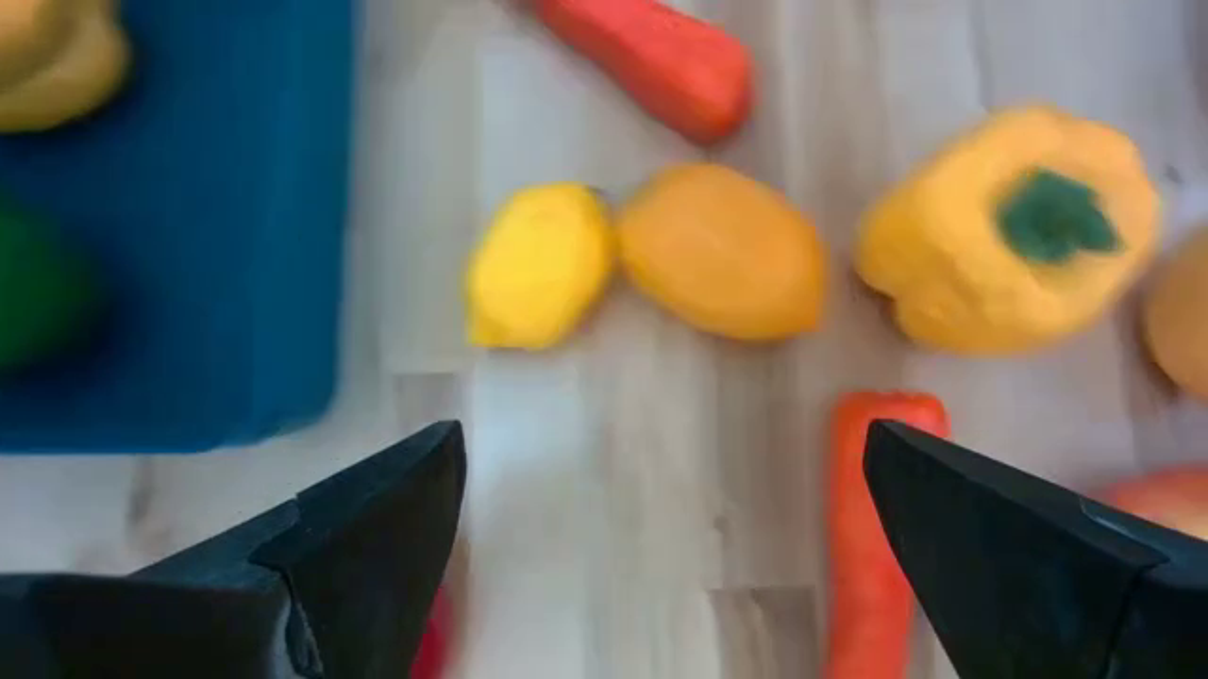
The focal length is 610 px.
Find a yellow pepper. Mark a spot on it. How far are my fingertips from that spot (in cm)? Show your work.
Where the fingertips would meet: at (666, 452), depth ≈ 11.0 cm
Yellow pepper: at (1005, 246), depth ≈ 17.8 cm
Forward = object depth − fingertip depth = 17.8 − 11.0 = 6.8 cm
Right of the fingertips ≈ 10.6 cm
Down from the fingertips ≈ -4.8 cm
Total distance = √(forward² + right² + down²) = √(6.8² + 10.6² + (-4.8)²) = 13.5 cm
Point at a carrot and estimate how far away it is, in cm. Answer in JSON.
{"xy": [871, 587], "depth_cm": 19.9}
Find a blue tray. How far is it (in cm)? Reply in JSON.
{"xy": [191, 185], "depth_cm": 25.4}
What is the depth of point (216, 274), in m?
0.25
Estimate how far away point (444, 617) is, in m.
0.21
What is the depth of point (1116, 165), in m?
0.18
